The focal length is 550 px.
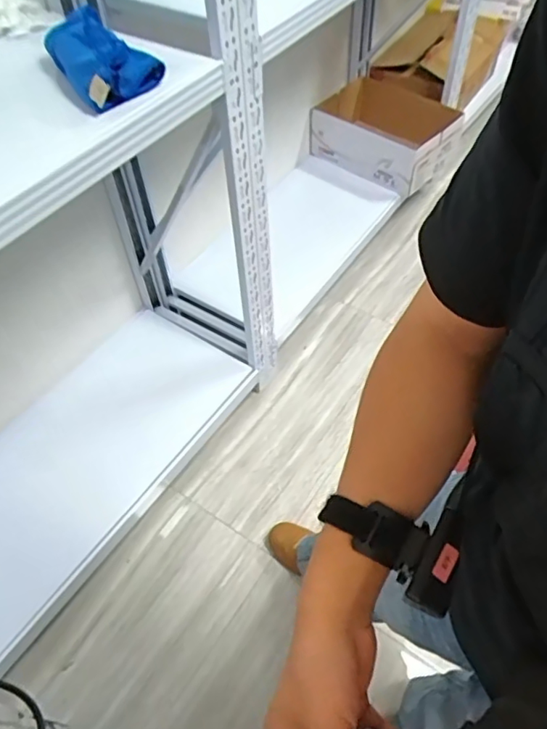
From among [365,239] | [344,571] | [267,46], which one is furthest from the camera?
[365,239]

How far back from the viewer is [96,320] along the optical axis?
1494 millimetres

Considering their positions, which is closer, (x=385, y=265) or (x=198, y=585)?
(x=198, y=585)

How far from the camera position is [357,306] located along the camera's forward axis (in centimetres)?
176.2

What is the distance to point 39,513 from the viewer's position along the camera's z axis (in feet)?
4.514

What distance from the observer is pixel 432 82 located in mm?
1920

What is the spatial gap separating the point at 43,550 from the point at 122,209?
868 mm

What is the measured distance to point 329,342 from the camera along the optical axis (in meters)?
1.663

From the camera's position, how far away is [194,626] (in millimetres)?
1192

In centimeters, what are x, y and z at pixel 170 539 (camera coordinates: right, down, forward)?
(-24.7, 41.7, 131.0)

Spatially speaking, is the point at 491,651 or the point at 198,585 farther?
the point at 198,585

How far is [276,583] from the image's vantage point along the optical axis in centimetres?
124.5

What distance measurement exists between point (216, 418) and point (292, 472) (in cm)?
24.4

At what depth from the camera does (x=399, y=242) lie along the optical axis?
74.66 inches

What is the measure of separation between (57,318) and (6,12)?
66.1 centimetres

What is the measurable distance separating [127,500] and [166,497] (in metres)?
0.174

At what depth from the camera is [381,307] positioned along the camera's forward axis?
5.776ft

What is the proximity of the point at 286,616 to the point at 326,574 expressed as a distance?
3.128 feet

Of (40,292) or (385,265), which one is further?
(385,265)

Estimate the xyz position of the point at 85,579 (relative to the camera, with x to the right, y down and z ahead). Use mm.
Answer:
(-426, 486, 1247)

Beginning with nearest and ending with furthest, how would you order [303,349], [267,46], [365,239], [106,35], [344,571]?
1. [344,571]
2. [106,35]
3. [267,46]
4. [303,349]
5. [365,239]

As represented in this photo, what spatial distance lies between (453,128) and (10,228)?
1619mm

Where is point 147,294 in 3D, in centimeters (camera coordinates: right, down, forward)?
(-36.0, -20.2, 156.6)
